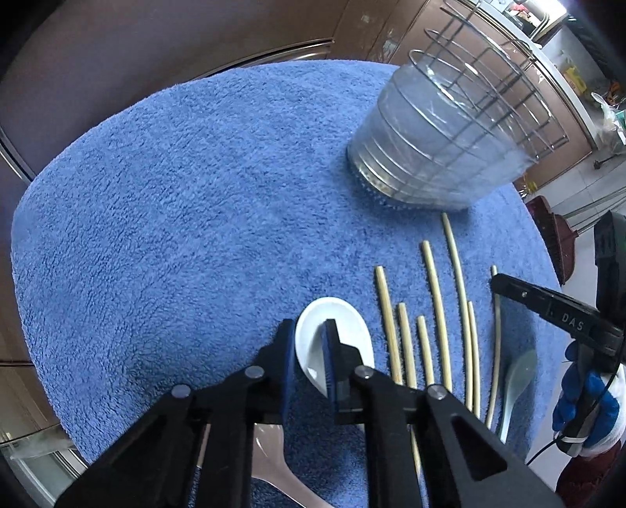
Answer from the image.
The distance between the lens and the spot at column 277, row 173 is 0.15 m.
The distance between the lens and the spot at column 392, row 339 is 0.13 m.
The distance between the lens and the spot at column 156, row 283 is 0.11 m.
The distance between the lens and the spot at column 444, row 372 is 0.14 m.
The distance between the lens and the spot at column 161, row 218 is 0.12 m.
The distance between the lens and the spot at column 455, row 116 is 0.08 m.
